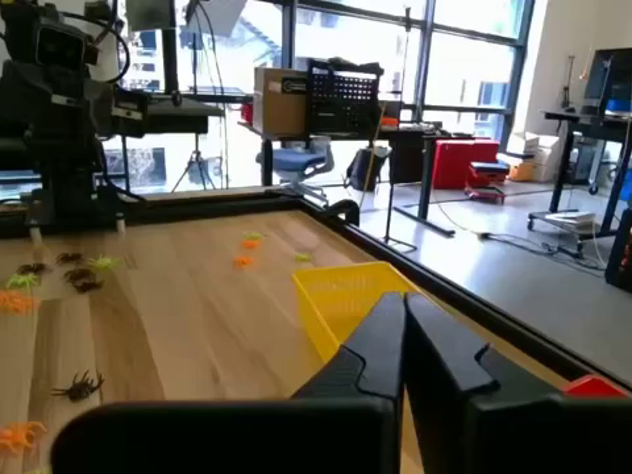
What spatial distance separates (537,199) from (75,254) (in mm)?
4854

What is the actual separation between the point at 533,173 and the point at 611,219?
2122 millimetres

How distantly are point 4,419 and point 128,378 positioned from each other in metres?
0.08

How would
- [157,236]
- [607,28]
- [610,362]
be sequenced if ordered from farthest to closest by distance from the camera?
[607,28] > [610,362] > [157,236]

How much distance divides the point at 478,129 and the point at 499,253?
240.7cm

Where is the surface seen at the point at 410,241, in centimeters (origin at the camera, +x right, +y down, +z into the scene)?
(72.7, 3.5, 321.0)

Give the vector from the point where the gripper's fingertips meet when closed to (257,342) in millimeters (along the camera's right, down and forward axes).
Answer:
(-79, 85, 317)

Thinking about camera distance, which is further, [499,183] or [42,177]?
[499,183]

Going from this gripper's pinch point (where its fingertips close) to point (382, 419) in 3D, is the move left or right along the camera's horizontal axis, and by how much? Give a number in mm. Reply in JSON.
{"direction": "left", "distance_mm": 18}

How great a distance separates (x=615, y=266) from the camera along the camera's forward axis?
104.01 inches

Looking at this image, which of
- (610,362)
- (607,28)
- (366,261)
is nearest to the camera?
(366,261)

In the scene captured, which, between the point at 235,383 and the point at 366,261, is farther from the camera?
the point at 366,261

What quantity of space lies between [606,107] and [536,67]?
7.822 ft

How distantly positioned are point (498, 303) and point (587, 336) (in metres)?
0.49

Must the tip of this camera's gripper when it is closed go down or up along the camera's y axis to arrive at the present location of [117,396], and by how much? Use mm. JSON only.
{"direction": "down", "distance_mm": 106}

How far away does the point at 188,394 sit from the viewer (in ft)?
1.16

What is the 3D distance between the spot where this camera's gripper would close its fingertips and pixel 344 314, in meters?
0.36

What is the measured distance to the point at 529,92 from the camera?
484.8 cm

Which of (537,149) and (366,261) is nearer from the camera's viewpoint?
(366,261)

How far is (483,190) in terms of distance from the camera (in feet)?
14.71

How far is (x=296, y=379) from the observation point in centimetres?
37.2

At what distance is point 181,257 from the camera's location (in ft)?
2.00

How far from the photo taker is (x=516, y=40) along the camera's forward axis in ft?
15.40

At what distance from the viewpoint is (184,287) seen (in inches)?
20.72

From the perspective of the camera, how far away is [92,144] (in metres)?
0.65

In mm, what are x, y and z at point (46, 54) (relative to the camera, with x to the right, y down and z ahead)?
(-301, -206, 516)

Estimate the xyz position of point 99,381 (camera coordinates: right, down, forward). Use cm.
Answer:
(-17.5, 11.8, 36.9)
